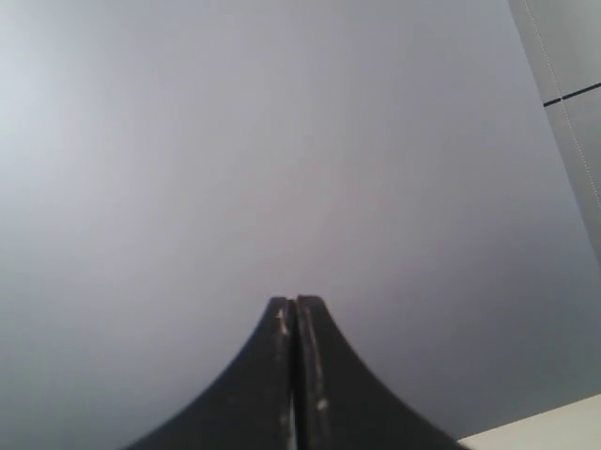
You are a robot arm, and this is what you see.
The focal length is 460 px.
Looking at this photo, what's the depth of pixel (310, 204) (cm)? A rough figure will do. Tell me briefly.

Maybe 94cm.

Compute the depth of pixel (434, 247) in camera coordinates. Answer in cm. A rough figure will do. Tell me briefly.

Estimated at 94cm.

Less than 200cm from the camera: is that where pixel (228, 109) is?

yes

